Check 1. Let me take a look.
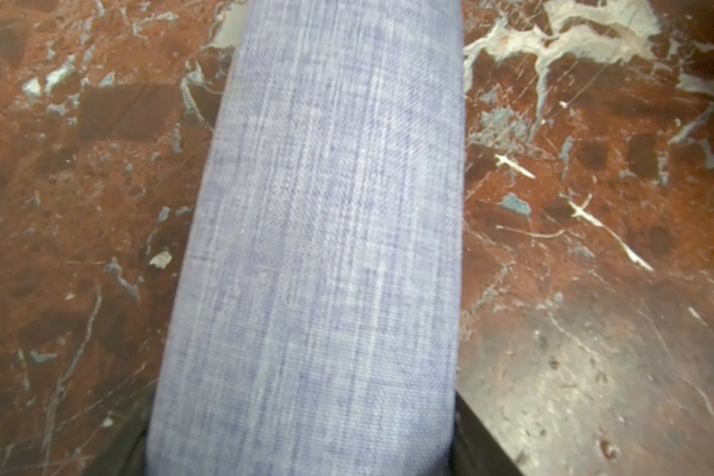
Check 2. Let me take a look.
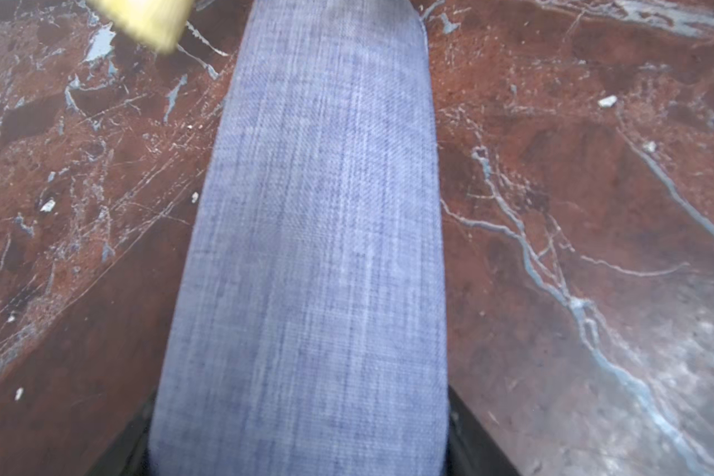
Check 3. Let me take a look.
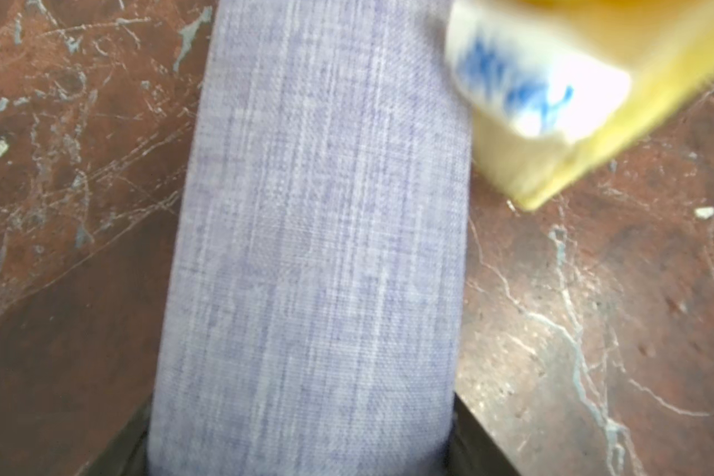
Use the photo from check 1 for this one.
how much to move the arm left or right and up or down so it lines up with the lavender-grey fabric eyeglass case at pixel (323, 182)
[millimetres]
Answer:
4 millimetres to the right and 55 millimetres up.
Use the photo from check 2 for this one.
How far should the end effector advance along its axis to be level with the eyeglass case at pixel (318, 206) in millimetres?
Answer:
Approx. 14 millimetres.
